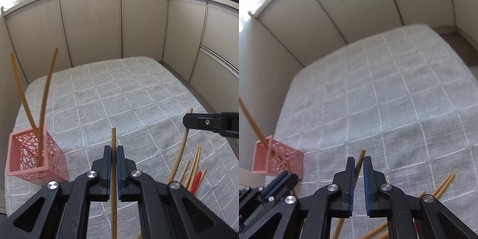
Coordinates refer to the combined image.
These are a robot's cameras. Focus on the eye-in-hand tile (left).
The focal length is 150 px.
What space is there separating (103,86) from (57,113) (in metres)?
0.168

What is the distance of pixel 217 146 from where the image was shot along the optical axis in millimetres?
251

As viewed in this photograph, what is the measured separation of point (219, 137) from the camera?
0.877ft

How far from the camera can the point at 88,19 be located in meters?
0.605

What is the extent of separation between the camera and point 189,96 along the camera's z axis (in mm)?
370

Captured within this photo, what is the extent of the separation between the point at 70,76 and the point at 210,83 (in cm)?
79.8

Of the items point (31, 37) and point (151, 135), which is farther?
point (31, 37)

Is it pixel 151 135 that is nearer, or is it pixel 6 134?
pixel 151 135

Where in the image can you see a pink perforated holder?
(35, 155)

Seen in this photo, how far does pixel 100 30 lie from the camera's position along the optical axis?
0.694 m

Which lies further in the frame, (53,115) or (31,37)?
(31,37)

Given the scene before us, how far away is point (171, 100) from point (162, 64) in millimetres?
884

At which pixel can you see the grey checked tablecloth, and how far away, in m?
[119,91], 0.381 m

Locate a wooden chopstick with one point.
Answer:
(113, 136)

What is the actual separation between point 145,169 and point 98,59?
0.857 metres

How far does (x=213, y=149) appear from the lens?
24.7 centimetres

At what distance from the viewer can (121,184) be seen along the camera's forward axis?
67 millimetres

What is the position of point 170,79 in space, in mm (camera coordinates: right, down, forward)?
(188, -145, 427)

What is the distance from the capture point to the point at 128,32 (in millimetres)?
759

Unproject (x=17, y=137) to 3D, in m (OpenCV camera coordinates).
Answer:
(-0.170, 0.031, 0.161)
